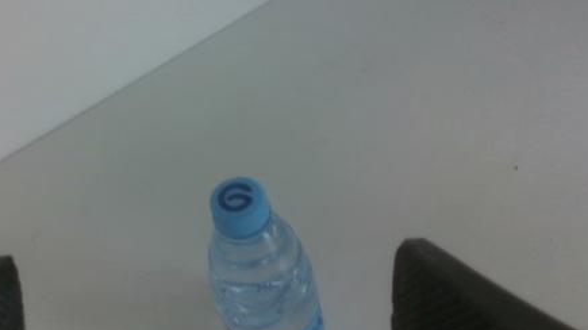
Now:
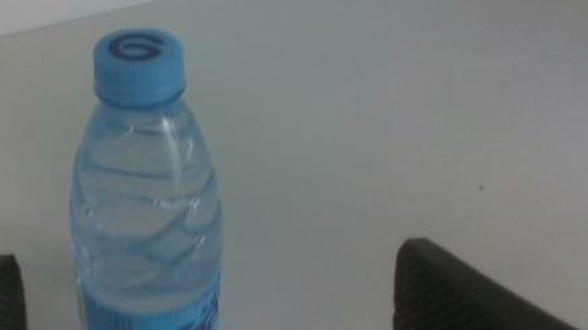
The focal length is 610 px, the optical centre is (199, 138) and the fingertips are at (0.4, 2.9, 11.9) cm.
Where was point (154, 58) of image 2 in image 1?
[250, 206]
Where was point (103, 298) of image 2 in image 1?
out of view
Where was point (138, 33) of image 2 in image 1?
[234, 183]
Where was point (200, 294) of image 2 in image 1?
[308, 321]
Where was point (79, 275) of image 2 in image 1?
[226, 323]
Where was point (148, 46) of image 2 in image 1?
[243, 195]
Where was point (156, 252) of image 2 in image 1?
[275, 309]
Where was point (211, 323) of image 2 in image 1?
out of view
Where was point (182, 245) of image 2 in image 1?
[292, 299]
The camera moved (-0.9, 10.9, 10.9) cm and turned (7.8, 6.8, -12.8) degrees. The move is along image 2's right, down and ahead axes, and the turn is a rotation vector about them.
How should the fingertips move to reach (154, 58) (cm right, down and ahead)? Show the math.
Same point in image 1: (250, 206)
Lens distortion: small
Corrected for the turn = (250, 206) rotated by (-7.8, -6.8, 12.8) degrees = (152, 293)
Disparity in y = 293 - 58 = 235 px
Pixels from centre = 293 - 138 = 155 px
Depth = (focal length * move down - pixels from centre * move ahead) / disparity = (610 * 10.9 - 155 * 10.9) / 235 = (6649 - 1689.5) / 235 = 4959.5 / 235 = 21.1 cm
Right of the camera = (x - centre x) * depth / focal length = (154 - 199) * 21.1 / 610 = -1.6 cm
Down from the camera = (y - centre y) * depth / focal length = (58 - 138) * 21.1 / 610 = -2.8 cm
From the fingertips = (right, down, depth) - fingertips = (-1.6, -2.8, 21.1) - (0.4, 2.9, 11.9) = (-2.0, -5.7, 9.2) cm
If I closed now, would that point be between the fingertips? no
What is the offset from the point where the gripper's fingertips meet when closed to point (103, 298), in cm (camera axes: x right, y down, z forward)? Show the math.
Same point in image 1: out of view, so can't triangulate
Depth by eye ~ 26.3 cm
Right of the camera = (x - centre x) * depth / focal length = (103 - 199) * 26.3 / 610 = -4.1 cm
Down from the camera = (y - centre y) * depth / focal length = (298 - 138) * 26.3 / 610 = 6.9 cm
From the fingertips = (right, down, depth) - fingertips = (-4.1, 6.9, 26.3) - (0.4, 2.9, 11.9) = (-4.5, 4.0, 14.4) cm
If I closed now, would that point be between the fingertips? no
